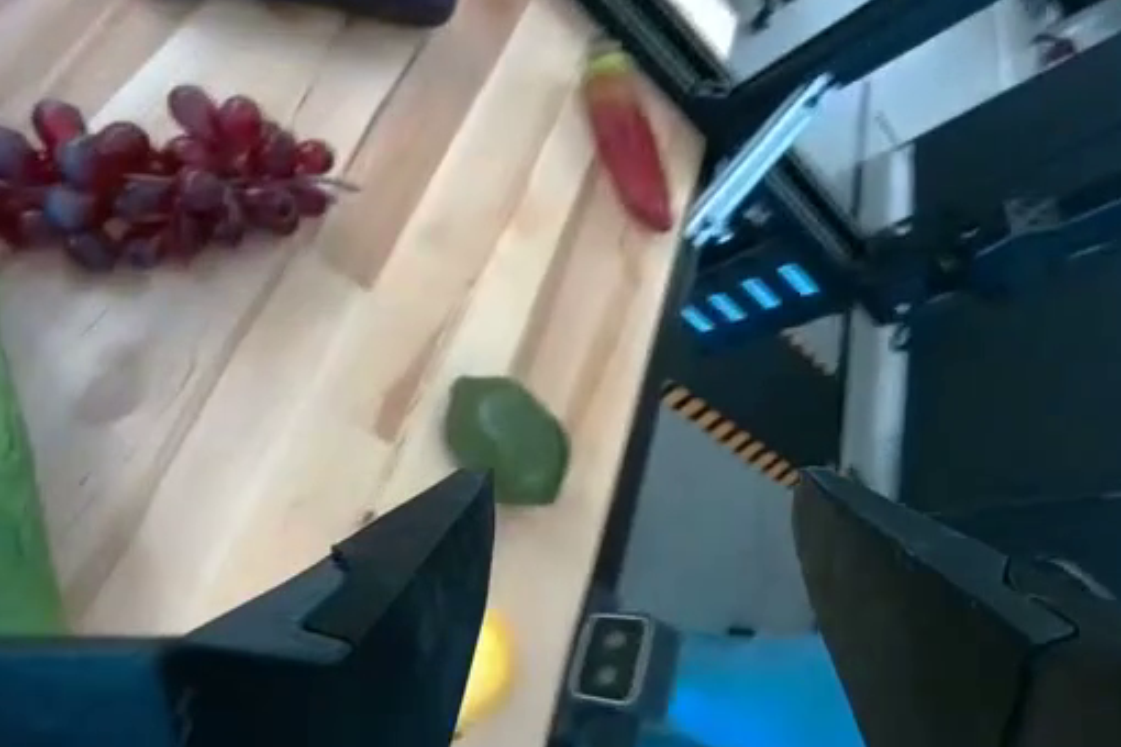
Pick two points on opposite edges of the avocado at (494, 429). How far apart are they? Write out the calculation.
Real size ≈ 7.1 cm
Endpoints: (454, 389), (556, 491)
Size in pixels = √((556 - 454)² + (491 - 389)²) = 144 px
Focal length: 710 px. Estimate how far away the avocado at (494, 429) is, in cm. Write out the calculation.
Depth = focal length · real size / size in pixels = 710 · 7.1 / 144 = 35.0 cm
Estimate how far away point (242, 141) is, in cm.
28.5
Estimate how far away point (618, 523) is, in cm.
42.3
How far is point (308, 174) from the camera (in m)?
0.308
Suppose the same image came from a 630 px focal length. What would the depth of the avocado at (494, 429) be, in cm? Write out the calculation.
Depth = focal length · real size / size in pixels = 630 · 7.1 / 144 = 31.1 cm
